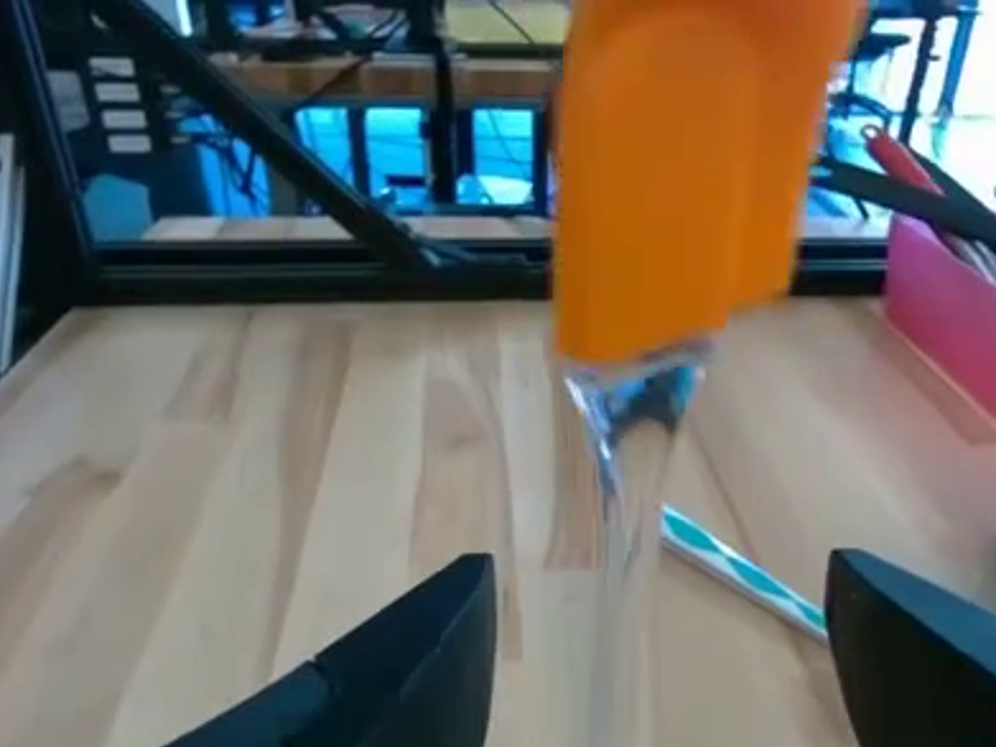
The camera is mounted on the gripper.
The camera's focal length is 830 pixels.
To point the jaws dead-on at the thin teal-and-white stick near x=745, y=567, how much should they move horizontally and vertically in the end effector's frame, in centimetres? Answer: right by 4.7 cm, down by 10.4 cm
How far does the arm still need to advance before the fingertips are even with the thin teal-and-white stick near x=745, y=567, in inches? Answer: 7.9 in
